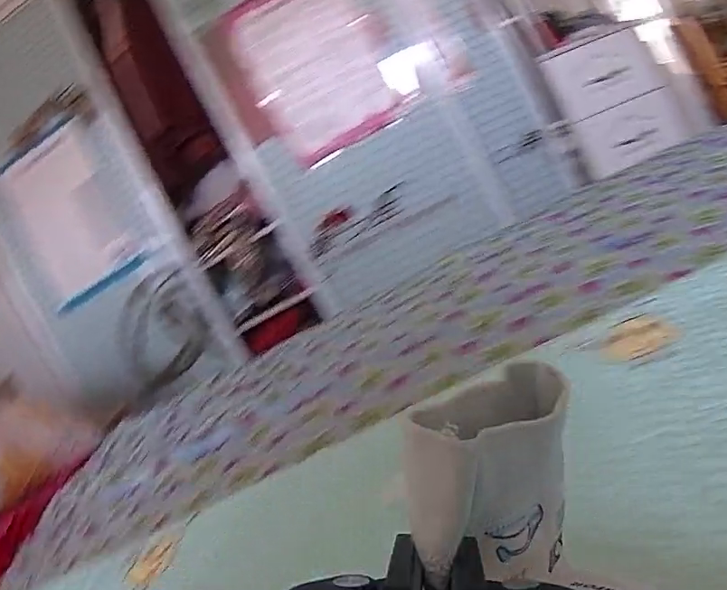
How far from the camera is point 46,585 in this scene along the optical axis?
82.4 cm

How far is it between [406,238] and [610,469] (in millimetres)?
1901

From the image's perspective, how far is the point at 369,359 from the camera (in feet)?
3.342

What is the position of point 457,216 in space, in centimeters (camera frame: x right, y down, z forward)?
(31.3, -27.1, 227.8)

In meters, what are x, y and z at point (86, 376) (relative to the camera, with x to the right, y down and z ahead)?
(-1.091, 0.286, 2.479)

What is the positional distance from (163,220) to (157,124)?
13.89 inches

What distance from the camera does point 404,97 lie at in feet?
7.252

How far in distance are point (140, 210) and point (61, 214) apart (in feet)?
1.094

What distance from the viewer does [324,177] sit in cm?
228.4

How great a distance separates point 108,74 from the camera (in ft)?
7.451

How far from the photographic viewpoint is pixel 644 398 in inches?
19.46

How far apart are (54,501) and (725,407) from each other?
1301 millimetres

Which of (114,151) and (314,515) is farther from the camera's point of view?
(114,151)

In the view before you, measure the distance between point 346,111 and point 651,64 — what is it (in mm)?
1057

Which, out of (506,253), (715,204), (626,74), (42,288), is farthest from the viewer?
(42,288)

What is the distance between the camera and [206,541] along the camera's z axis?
2.237ft

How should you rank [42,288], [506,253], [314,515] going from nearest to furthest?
[314,515] → [506,253] → [42,288]

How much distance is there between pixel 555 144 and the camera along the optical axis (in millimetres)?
2220

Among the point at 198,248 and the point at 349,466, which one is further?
the point at 198,248

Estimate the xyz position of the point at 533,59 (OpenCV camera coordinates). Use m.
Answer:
(0.555, -0.824, 2.172)

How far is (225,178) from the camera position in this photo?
248.1 centimetres

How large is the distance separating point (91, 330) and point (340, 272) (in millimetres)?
987
